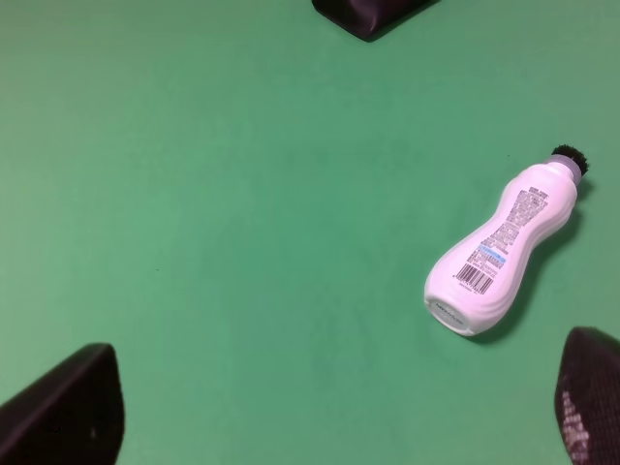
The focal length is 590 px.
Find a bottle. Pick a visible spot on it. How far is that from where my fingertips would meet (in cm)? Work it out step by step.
Where the fingertips would meet: at (331, 379), depth ≈ 12.4 cm
Bottle: at (475, 281), depth ≈ 33.8 cm
Ahead = object depth − fingertip depth = 33.8 − 12.4 = 21.4 cm
Right of the fingertips ≈ 8.8 cm
Down from the fingertips ≈ -0.4 cm
Straight-line distance = √(ahead² + right² + down²) = √(21.4² + 8.8² + (-0.4)²) = 23.1 cm
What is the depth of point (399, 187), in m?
0.413
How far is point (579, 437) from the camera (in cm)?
8.1
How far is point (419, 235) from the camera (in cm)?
39.4
